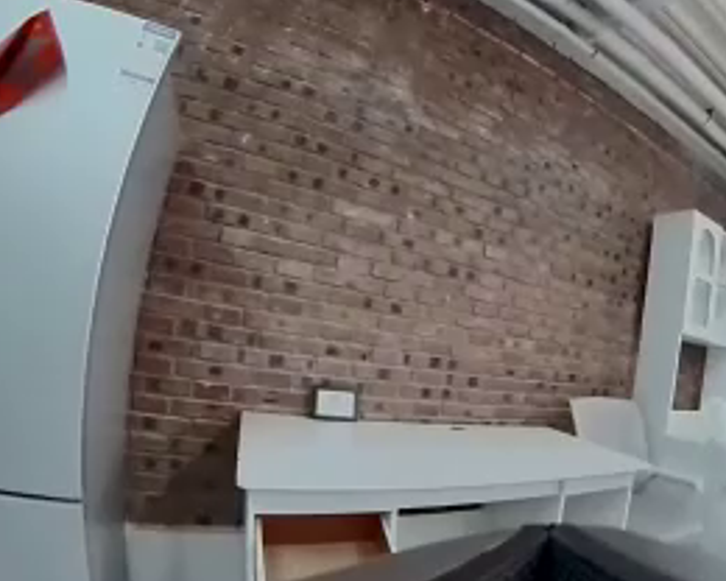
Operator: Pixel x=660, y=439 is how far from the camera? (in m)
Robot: 1.60
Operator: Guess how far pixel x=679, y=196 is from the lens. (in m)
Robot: 2.12
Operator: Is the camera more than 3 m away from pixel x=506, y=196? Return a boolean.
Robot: false
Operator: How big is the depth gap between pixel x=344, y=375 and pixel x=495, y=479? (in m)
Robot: 0.54
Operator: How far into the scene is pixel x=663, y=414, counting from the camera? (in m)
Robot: 1.62
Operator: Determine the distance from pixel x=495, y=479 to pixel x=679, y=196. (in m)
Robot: 2.30
